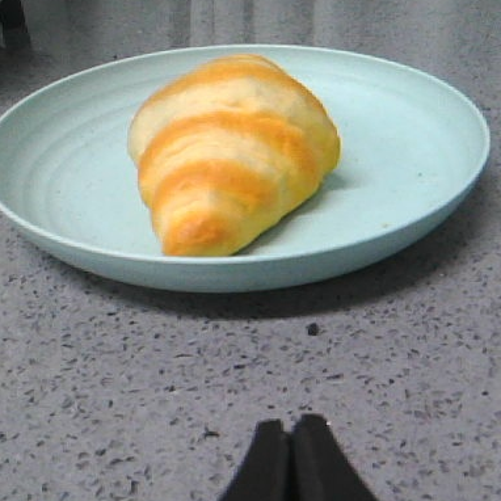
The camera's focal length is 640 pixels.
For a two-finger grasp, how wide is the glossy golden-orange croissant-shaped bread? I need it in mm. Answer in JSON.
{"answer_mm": 77}

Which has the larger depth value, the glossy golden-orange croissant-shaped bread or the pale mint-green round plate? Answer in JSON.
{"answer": "pale mint-green round plate"}

